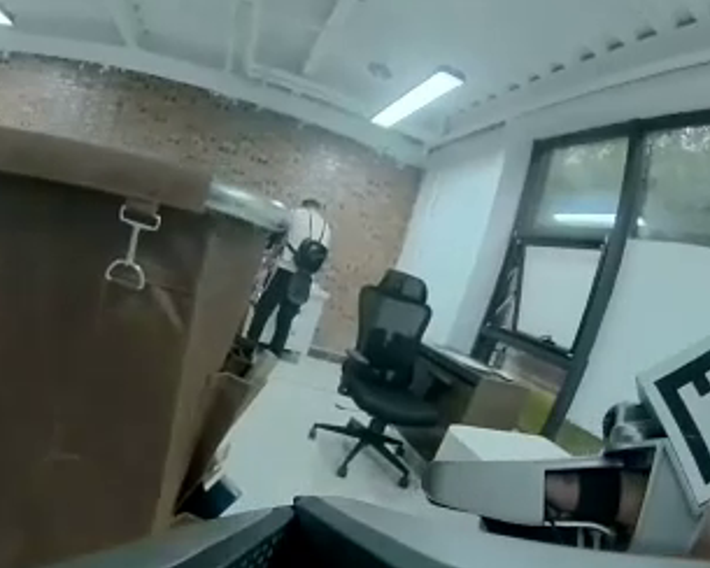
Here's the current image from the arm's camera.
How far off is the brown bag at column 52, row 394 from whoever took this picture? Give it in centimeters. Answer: Approximately 22.5 centimeters.
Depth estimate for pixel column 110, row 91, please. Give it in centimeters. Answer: Approximately 292.3 centimeters.
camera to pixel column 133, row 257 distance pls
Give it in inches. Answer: Approximately 8.6 inches.
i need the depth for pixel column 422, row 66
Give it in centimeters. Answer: Approximately 282.4 centimeters.
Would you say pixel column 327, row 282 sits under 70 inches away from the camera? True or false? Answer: False.
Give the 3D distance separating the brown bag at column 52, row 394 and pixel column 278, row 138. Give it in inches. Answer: Approximately 146.7 inches.
